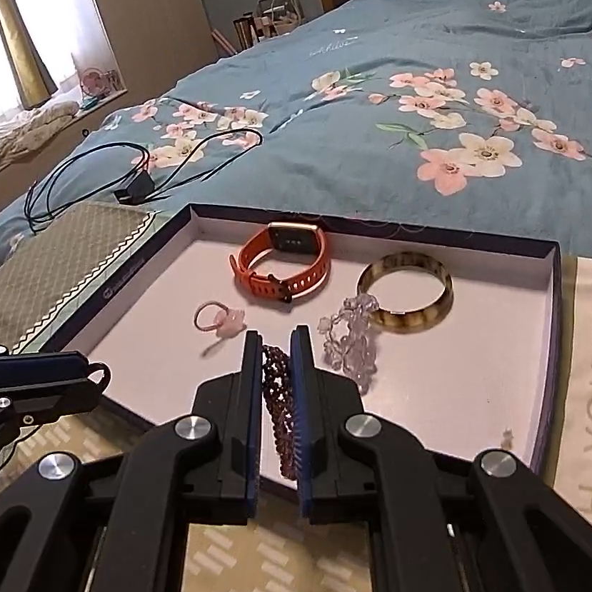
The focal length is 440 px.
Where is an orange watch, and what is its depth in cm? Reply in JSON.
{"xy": [279, 236], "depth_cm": 33.4}
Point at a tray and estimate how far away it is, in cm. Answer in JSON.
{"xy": [466, 381], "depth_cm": 21.1}
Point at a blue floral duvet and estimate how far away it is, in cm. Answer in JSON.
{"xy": [533, 103], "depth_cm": 65.1}
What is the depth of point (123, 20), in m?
2.257
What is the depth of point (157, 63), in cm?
253.3
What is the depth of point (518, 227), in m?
0.405
